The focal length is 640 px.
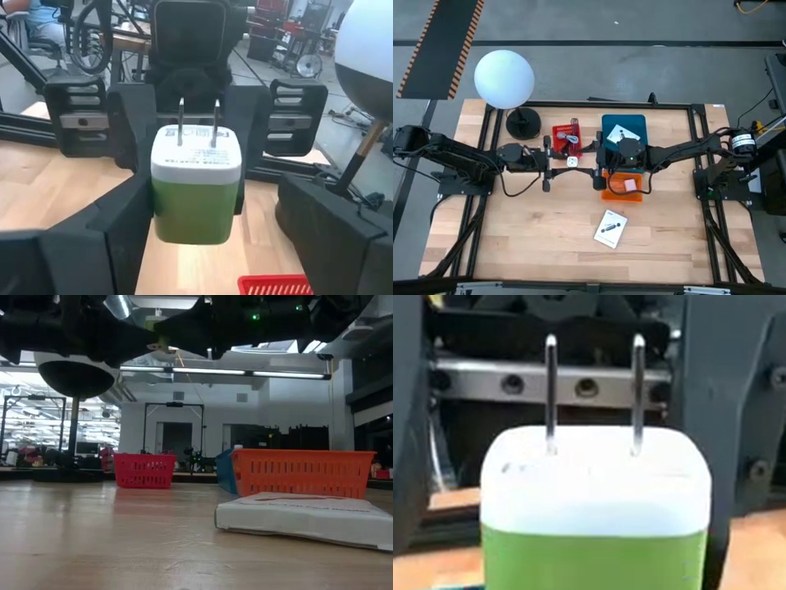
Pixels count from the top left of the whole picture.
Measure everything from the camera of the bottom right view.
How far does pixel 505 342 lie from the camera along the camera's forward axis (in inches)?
7.07

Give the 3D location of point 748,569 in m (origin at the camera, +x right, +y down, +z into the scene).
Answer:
(0.132, 0.108, 0.539)

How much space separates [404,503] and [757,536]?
516 mm

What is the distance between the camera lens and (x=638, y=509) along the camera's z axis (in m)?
0.082

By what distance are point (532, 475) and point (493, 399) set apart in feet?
0.339

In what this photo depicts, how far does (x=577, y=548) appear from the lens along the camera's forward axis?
0.083m

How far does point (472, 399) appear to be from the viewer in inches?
7.20

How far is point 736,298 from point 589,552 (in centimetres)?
9.7

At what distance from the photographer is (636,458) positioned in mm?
88

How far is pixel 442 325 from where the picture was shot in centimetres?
17.7

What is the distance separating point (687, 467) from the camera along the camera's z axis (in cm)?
8.7

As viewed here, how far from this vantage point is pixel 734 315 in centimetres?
15.6

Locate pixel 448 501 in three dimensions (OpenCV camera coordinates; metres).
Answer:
(-0.170, 0.071, 0.746)

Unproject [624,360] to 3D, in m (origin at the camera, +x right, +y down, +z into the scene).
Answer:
(0.009, -0.022, 0.181)

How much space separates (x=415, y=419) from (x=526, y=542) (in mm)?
57

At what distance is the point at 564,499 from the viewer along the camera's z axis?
0.269 feet
